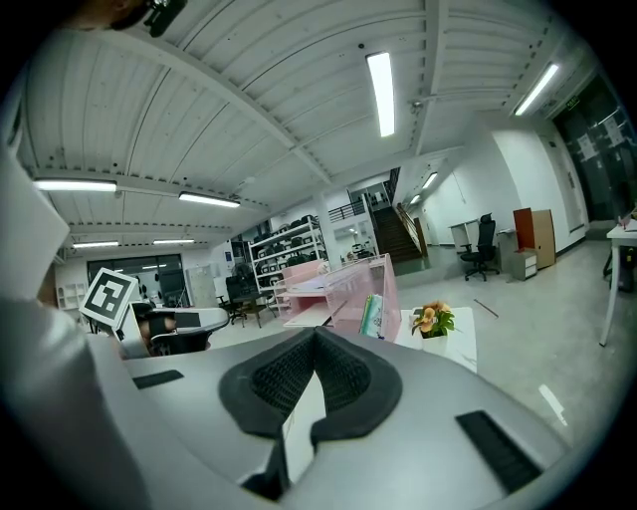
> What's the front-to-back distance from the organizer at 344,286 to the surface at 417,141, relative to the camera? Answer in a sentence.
The additional distance from the camera to the surface at 417,141, beyond the organizer at 344,286, is 5.5ft.
